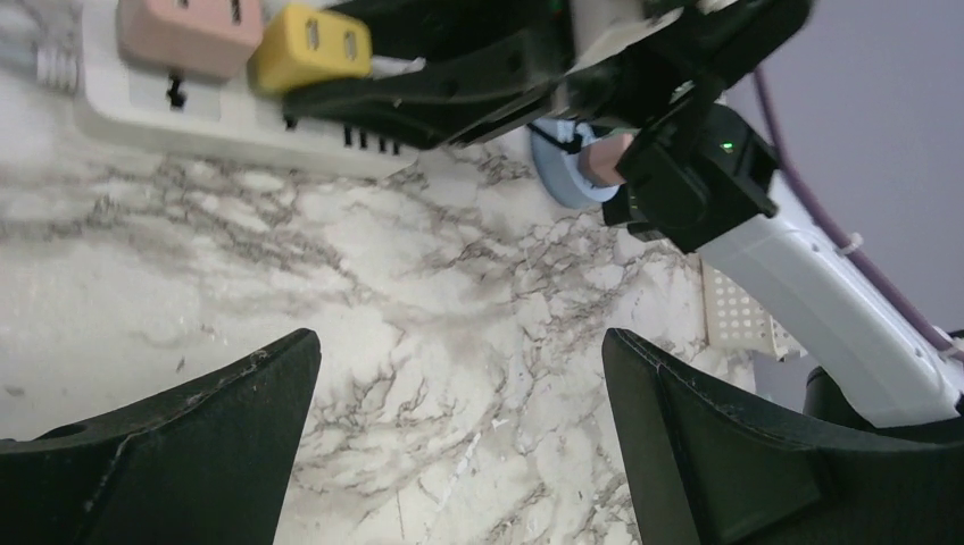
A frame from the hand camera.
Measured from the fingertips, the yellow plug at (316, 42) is 0.150m away.
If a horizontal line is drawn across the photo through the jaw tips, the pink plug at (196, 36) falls above it.
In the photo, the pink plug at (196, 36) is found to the left of the gripper.
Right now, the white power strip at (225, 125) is 0.162m from the gripper tips.
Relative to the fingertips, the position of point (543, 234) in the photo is higher.
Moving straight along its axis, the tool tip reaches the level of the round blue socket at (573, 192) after 0.258m.
